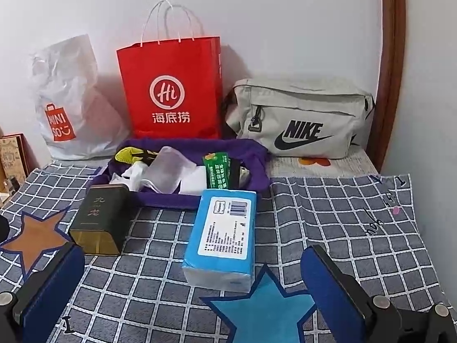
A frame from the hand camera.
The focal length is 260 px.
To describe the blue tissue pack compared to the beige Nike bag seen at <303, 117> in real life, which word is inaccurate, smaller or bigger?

bigger

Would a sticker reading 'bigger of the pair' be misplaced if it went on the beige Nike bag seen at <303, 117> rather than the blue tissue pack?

no

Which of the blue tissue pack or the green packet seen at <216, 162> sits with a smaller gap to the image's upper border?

the green packet

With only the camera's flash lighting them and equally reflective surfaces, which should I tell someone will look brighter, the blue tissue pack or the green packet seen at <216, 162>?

the blue tissue pack

